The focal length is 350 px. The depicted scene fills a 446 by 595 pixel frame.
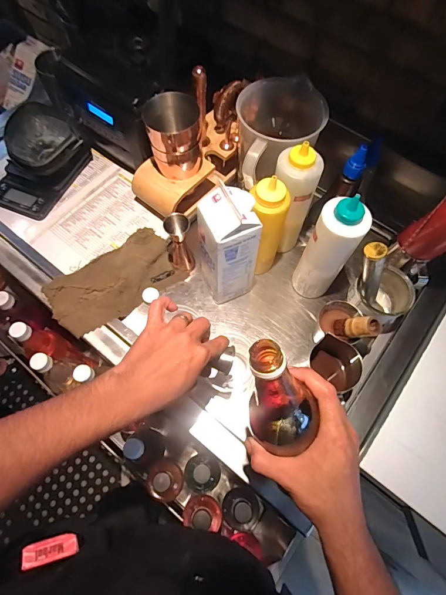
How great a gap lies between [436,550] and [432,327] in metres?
0.327

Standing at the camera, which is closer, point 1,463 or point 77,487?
point 1,463

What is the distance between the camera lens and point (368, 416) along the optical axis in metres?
0.537

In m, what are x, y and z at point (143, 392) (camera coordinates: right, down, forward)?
(-0.080, 0.096, 0.350)

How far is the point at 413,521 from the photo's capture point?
493 millimetres

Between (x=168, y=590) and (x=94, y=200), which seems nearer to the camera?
(x=168, y=590)

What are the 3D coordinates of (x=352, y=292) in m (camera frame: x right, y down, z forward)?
(0.211, -0.008, 0.566)

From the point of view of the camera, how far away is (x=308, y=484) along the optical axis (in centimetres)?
32.7

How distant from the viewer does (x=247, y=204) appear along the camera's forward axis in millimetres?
471

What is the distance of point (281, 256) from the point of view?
0.689 metres

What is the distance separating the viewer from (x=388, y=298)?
59.3 cm

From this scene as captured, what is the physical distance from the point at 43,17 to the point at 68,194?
924 millimetres

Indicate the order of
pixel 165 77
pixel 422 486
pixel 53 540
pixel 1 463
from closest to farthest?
pixel 1 463 < pixel 53 540 < pixel 422 486 < pixel 165 77

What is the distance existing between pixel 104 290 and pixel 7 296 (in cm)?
21.3

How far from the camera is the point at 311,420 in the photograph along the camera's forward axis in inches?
13.58

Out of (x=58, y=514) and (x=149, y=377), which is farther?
(x=58, y=514)

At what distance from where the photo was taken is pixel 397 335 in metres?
0.594

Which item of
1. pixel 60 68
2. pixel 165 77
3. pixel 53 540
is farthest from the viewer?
pixel 60 68

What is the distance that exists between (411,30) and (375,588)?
0.713 meters

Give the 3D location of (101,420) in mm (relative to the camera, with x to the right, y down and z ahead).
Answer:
(-113, 115, 324)

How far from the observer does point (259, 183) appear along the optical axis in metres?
0.506

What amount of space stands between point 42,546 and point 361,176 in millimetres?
703

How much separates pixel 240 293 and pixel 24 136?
1.751 feet
